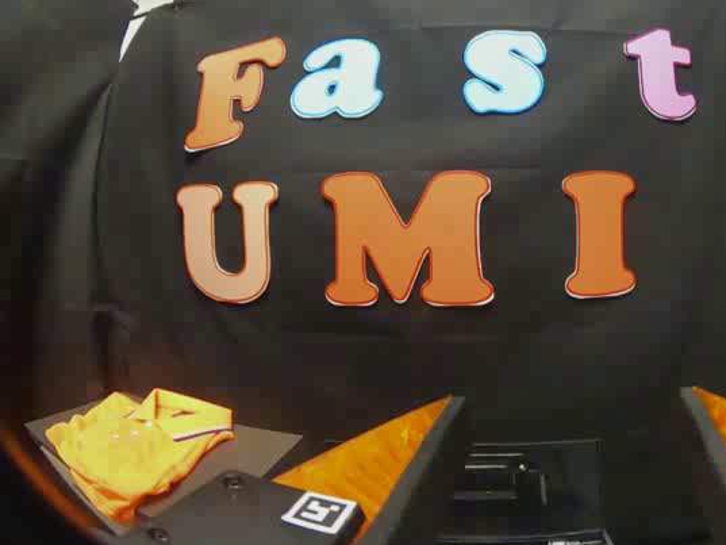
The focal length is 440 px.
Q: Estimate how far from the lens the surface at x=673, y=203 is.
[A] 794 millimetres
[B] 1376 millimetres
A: A
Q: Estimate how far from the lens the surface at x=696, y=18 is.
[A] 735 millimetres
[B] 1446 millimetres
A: A
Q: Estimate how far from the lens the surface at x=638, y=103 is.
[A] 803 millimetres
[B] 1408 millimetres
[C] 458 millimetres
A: A
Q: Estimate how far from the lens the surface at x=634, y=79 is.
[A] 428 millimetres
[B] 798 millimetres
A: B
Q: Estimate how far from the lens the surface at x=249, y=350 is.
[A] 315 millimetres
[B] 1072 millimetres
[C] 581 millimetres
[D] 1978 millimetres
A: B
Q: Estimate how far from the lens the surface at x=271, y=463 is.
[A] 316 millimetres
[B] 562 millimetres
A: B
